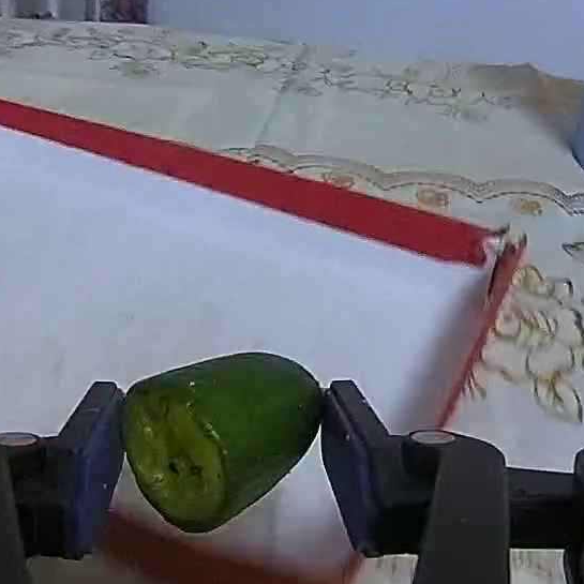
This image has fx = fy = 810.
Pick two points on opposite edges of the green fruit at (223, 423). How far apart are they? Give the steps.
True span ~ 2.4 cm
Edges: (201, 362), (252, 502)
Apparent span = sqrt((252 - 201)**2 + (502 - 362)**2) = 149 px
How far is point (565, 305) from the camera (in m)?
0.333
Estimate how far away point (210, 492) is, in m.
0.117
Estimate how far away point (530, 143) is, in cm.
50.3
